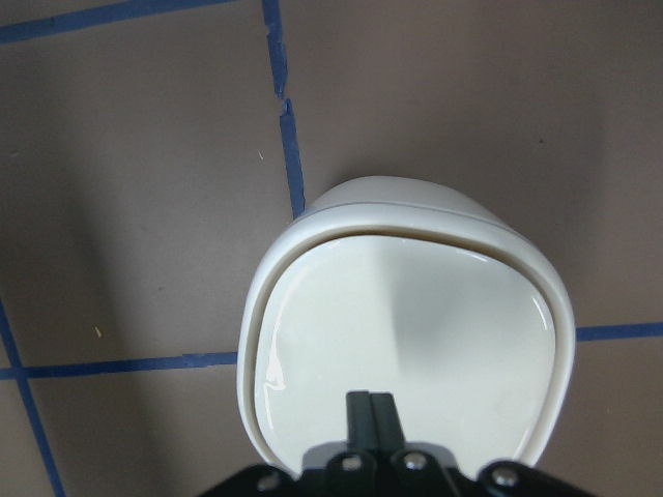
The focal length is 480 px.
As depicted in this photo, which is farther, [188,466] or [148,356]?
[188,466]

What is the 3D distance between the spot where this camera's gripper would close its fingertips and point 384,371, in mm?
29

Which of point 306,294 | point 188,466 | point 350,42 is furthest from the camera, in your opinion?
point 188,466

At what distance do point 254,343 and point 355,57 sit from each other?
0.181 metres

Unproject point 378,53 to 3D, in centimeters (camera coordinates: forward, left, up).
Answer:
(28.0, -2.4, 11.2)

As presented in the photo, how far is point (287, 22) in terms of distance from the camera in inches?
11.00

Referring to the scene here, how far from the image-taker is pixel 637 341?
31.5 cm

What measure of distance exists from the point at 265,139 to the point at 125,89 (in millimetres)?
93

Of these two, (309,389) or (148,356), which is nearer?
(309,389)

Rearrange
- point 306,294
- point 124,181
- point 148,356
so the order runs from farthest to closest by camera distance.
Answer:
point 148,356 > point 124,181 > point 306,294

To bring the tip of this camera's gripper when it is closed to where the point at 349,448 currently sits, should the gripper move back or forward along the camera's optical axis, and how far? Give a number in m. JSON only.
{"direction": "back", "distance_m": 0.038}

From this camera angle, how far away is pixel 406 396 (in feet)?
0.615

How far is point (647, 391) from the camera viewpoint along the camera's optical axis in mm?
324

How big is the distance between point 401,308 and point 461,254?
0.030 metres

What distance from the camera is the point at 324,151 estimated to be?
299 millimetres

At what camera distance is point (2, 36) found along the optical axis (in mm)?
296

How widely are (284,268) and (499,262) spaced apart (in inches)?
3.08

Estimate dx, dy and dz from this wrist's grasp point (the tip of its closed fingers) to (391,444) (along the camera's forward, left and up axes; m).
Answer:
(-0.035, -0.003, 0.008)

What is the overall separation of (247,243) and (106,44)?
14.9 cm

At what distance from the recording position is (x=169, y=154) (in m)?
0.309

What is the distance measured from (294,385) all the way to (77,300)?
23.2 cm

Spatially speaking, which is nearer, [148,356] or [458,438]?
[458,438]

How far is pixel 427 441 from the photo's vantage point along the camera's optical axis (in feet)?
0.633

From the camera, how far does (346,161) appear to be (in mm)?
299

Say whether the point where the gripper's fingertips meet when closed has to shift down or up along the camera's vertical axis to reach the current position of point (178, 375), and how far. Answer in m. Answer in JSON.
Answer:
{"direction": "down", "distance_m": 0.037}

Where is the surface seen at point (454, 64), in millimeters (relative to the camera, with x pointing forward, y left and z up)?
(278, -68, 105)

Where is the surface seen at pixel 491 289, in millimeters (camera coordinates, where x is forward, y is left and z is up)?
(173, -55, -16)
